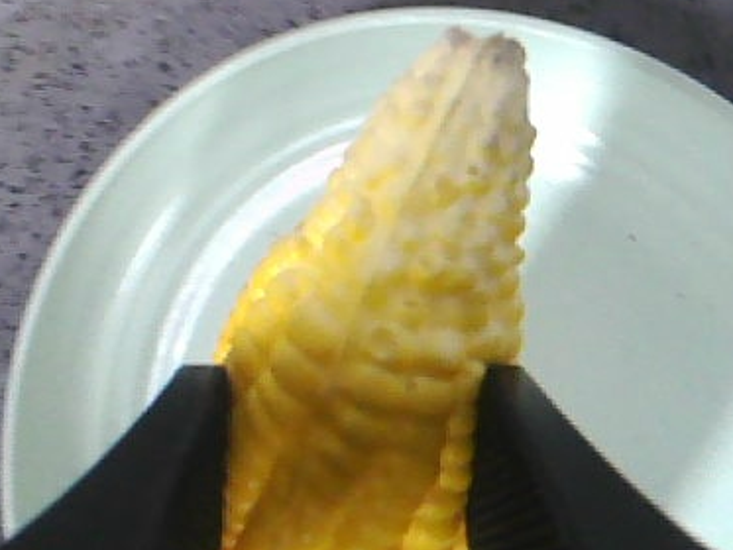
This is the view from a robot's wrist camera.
<question>distance camera the spot at <105, 75>
(in meters)</question>
<answer>The z-distance from the camera to the spot at <105, 75> is 0.252 m.</answer>
<question>Depth to the spot at <230, 429>, please. (in meters)</question>
<answer>From the lens, the spot at <230, 429> is about 0.098 m away.</answer>
<question>Estimate the distance from the camera to the spot at <433, 399>. (in meters)</question>
<answer>The distance between the lens and the spot at <433, 399> is 0.110 m.</answer>
<question>Which has more distance from the camera: the spot at <6, 40> or the spot at <95, 258>?</question>
<answer>Measured from the camera, the farther of the spot at <95, 258> and the spot at <6, 40> is the spot at <6, 40>.</answer>
<question>Guess how far the spot at <193, 291> is from the lens. (in meters)</question>
<answer>The camera's distance to the spot at <193, 291> comes out to 0.232 m.</answer>
<question>So how far away from us is the spot at <651, 24> in this picture? (in meters)</question>
<answer>The camera is separated from the spot at <651, 24> by 0.199 m.</answer>
